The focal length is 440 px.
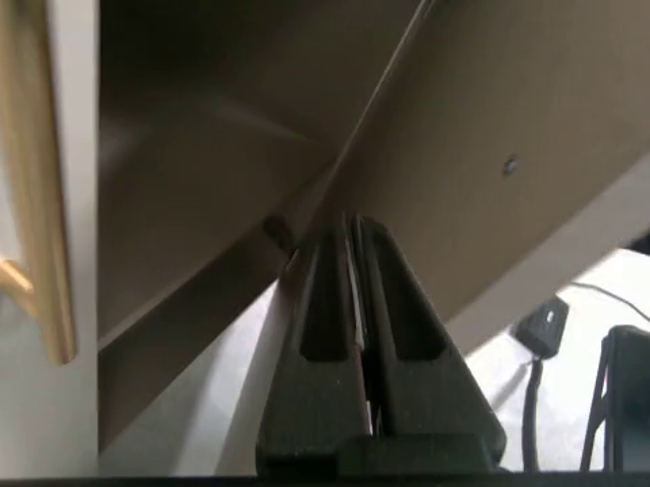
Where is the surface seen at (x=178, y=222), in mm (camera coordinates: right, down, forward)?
(-126, -18, 377)

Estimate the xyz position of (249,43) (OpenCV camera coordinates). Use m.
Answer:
(-0.088, -0.235, 0.517)

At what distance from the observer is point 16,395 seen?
0.22 meters

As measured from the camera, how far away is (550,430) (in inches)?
36.39

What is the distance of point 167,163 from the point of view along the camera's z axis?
1.362ft

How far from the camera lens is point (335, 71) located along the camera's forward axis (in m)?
0.50

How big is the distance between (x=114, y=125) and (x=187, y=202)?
110 mm

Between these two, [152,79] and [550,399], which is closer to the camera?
[152,79]

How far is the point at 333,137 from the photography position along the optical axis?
22.00 inches

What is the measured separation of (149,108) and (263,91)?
0.482 feet

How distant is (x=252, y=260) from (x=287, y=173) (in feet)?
0.84

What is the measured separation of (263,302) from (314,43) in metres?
0.47

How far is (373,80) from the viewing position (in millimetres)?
498

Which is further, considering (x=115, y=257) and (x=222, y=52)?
(x=222, y=52)

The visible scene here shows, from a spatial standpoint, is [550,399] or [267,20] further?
[550,399]

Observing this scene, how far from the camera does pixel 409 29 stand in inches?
17.98

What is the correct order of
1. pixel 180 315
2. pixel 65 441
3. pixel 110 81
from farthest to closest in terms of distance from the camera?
pixel 180 315, pixel 110 81, pixel 65 441

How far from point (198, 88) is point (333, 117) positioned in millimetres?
163

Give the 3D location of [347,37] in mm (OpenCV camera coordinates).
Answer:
(24, -220, 471)

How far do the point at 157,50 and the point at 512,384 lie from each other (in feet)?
3.02

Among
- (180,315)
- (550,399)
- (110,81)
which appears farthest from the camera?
(550,399)

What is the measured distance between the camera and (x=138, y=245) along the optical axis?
0.34 m

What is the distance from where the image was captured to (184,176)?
416 mm
